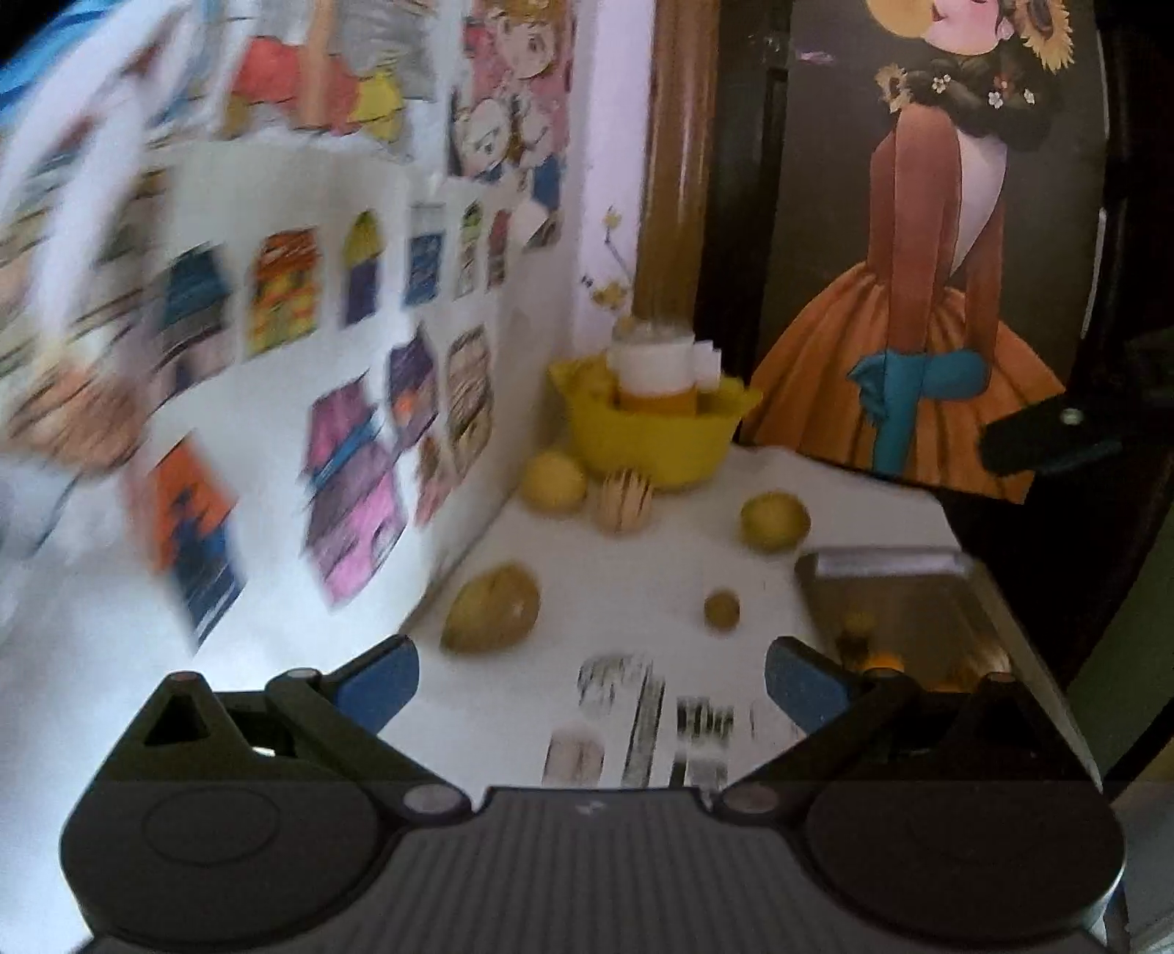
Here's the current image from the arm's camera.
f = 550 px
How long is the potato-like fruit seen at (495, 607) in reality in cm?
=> approx. 7 cm
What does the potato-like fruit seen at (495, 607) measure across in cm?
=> approx. 5 cm
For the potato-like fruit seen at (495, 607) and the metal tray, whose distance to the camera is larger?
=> the metal tray
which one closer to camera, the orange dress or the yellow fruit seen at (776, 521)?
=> the yellow fruit
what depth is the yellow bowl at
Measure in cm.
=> approx. 51 cm
